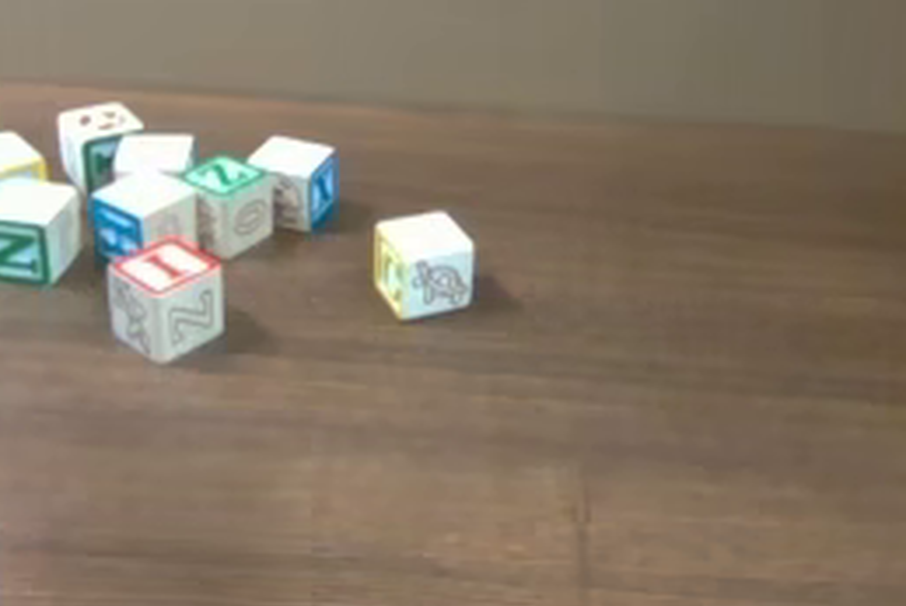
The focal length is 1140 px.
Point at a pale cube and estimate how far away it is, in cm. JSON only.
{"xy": [421, 246], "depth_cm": 43.9}
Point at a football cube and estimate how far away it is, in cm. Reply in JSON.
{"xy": [166, 281], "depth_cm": 40.4}
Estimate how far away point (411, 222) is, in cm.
45.0
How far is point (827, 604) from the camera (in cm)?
33.2
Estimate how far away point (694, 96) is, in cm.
65.3
